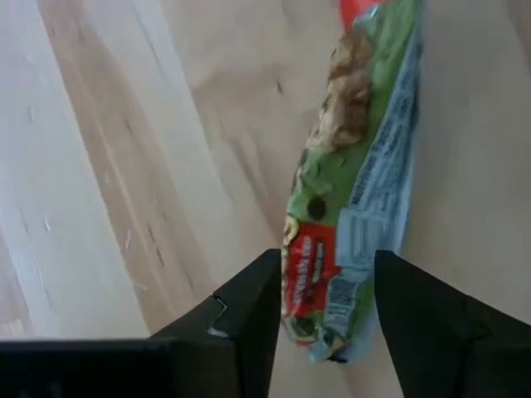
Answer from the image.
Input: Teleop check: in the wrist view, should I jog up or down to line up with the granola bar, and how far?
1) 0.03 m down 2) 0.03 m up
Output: 2) 0.03 m up
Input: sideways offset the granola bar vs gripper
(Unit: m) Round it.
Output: 0.01 m to the right
